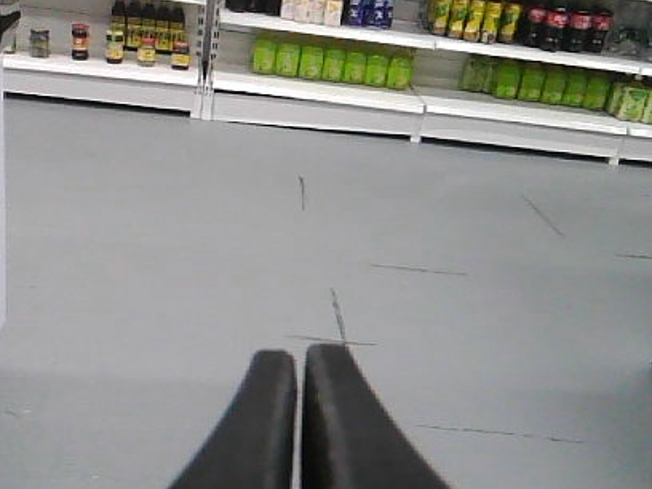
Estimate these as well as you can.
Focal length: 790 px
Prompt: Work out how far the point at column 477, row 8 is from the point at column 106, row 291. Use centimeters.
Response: I get 204.6 centimeters.

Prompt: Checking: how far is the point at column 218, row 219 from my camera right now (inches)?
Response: The camera is 91.3 inches from the point at column 218, row 219.

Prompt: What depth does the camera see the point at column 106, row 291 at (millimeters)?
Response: Looks like 1872 millimeters.

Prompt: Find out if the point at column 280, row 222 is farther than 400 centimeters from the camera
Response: No.

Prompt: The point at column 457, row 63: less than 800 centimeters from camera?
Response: Yes.

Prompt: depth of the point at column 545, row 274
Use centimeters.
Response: The camera is 233.9 centimeters from the point at column 545, row 274.

